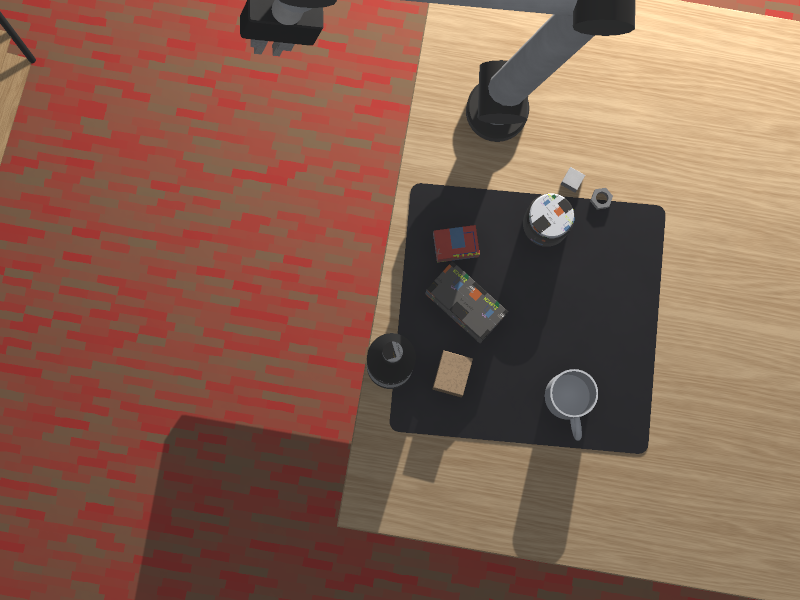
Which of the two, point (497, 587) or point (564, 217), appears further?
point (497, 587)

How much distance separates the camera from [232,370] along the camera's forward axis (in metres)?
3.66

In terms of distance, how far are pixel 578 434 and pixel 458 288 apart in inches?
12.01

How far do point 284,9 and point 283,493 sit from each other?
4.527ft

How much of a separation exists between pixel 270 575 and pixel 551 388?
97.8 centimetres

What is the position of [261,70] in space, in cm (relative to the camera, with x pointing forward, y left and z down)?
(372.8, 28.7, -47.6)

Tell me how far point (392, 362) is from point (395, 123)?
44.12 inches

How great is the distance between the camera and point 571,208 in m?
2.92

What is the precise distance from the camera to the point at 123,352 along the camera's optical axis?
3659 millimetres

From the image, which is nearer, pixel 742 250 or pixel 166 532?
pixel 742 250

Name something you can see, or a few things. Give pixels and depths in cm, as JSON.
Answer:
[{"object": "nut", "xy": [606, 194], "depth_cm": 300.3}, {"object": "bottle", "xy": [390, 360], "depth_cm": 267.5}]

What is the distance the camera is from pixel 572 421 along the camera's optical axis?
294.6cm

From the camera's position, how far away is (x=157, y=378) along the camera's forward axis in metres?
3.65

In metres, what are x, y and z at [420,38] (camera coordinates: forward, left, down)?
(3.742, -0.043, -0.544)

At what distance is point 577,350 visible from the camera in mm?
2985

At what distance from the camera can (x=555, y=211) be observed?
2.91m

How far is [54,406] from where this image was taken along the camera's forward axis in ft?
11.96

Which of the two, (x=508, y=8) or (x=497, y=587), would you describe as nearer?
(x=508, y=8)
